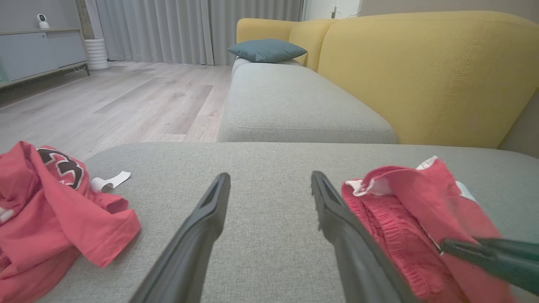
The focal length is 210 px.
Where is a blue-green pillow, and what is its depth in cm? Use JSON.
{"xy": [267, 48], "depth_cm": 156.5}
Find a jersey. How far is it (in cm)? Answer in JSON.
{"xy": [54, 210], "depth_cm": 18.3}
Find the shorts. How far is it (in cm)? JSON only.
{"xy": [391, 210], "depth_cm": 19.3}
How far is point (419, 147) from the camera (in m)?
0.46
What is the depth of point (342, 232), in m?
0.07
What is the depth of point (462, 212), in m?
0.17
